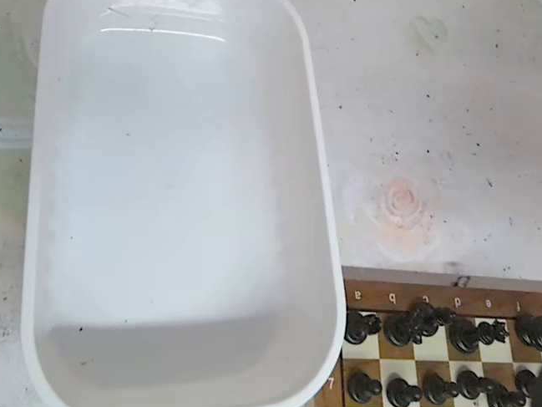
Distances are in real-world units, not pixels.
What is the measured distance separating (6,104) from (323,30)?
0.245 m

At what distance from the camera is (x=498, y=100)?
49.4cm

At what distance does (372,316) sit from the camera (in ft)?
1.167

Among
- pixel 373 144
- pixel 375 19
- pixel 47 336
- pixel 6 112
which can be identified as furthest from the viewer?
pixel 375 19

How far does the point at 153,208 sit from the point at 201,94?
0.083 metres

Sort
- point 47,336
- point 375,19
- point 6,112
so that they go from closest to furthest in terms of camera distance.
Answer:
point 47,336 → point 6,112 → point 375,19

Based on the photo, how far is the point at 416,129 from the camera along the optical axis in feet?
1.494

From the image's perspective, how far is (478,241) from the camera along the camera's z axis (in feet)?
1.472

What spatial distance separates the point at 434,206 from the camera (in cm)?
44.2

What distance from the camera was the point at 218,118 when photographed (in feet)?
1.287

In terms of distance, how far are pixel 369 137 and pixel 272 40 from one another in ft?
0.360

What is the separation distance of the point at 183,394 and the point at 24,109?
18.6 cm

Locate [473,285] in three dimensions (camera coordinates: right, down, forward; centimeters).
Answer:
(14.8, 5.1, 43.6)

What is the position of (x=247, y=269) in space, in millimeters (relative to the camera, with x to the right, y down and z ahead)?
(-15, 35, 376)

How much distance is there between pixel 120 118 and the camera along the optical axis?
36.8 cm

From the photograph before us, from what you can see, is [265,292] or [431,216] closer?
[265,292]

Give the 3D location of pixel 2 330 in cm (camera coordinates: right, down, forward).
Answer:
(-14.6, 6.1, 32.3)

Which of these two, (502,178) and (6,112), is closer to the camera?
(6,112)

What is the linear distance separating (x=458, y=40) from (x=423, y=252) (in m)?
0.192

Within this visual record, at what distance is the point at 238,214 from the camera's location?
0.382 m

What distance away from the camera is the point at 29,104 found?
35.2 cm

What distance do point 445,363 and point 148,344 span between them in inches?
7.57

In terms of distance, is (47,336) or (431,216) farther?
(431,216)
